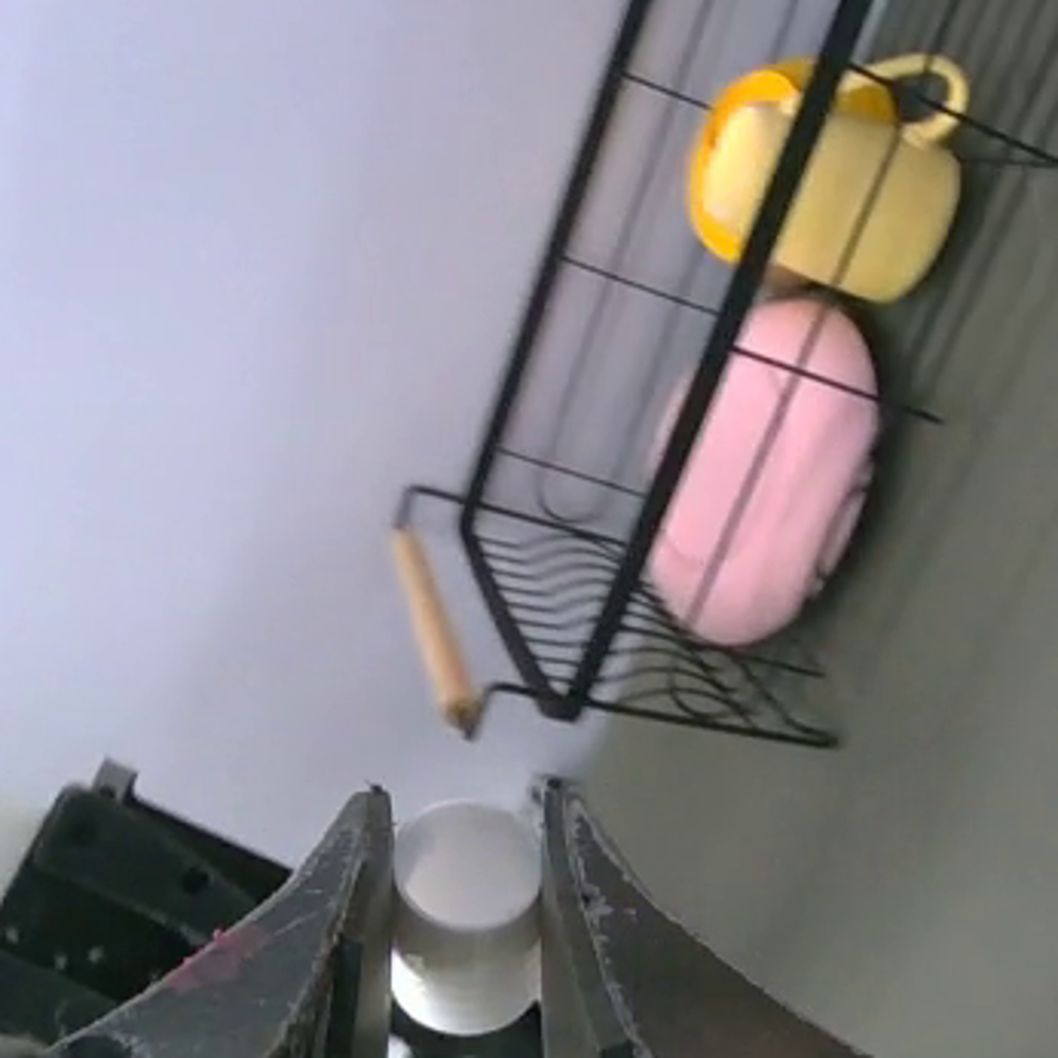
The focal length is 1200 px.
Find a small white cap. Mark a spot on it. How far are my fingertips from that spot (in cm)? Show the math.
Where the fingertips would meet: at (477, 812), depth: about 14.9 cm
Small white cap: at (469, 854), depth: about 13.6 cm
Forward = object depth - fingertip depth = 13.6 - 14.9 = -1.3 cm
Right of the fingertips: about -0.1 cm
Down from the fingertips: about 0.3 cm
Total distance = sqrt(forward^2 + right^2 + down^2) = sqrt((-1.3)^2 + (-0.1)^2 + 0.3^2) = 1.3 cm
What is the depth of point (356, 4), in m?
0.682
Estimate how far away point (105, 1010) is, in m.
0.309
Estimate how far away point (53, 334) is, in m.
0.719
